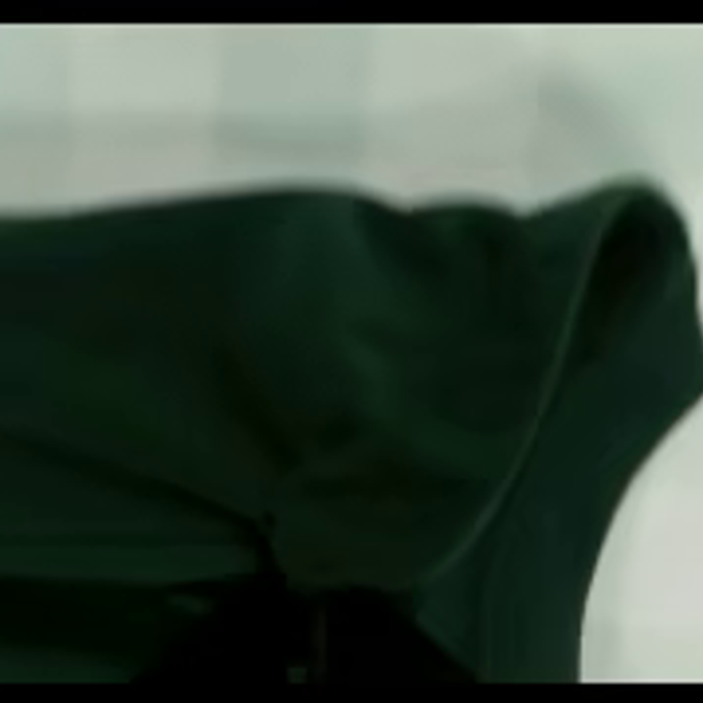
From where the picture was taken, the point at column 151, row 155 is about 0.243 m away.
From the lens, the point at column 269, row 104 is about 0.236 m away.
The point at column 410, row 166 is at a depth of 0.232 m.
From where the picture was taken, the point at column 194, row 159 is about 0.241 m away.
Between the point at column 697, row 249 and the point at column 194, row 159, the distance is 0.129 m.
